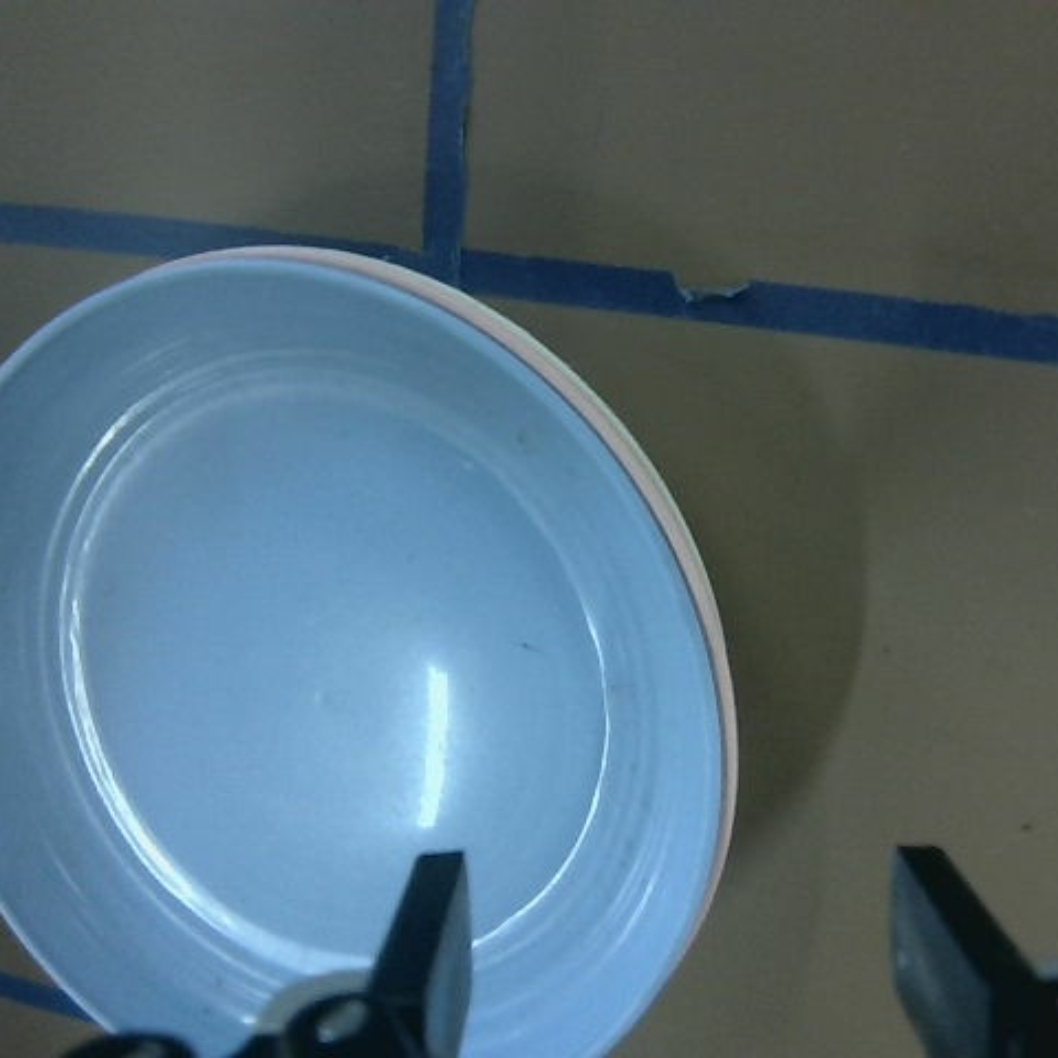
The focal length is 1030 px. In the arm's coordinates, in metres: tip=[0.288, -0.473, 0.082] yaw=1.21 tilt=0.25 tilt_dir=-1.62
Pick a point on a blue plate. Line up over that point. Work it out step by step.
Blue plate: pixel (305, 589)
Where the gripper would land: (724, 752)
Offset right in the image: about -0.109 m
Offset up in the image: about 0.025 m
Image right, in the arm's axes = (cos(yaw), sin(yaw)) = (cos(1.21), sin(1.21)) = (0.353, 0.936)
Image up, in the arm's axes = (-sin(yaw), cos(yaw)) = (-0.936, 0.353)
Move = offset right * image right + offset up * image up = -0.109 * (0.353, 0.936) + 0.025 * (-0.936, 0.353) = (-0.062, -0.093) m
New position = tip + move = (0.288, -0.473) + (-0.062, -0.093) = (0.226, -0.566) m
Length of the move = sqrt((-0.062)^2 + (-0.093)^2) = 0.112 m
Already lined up (within 0.02 m)? 0.112 >= 0.02, so no
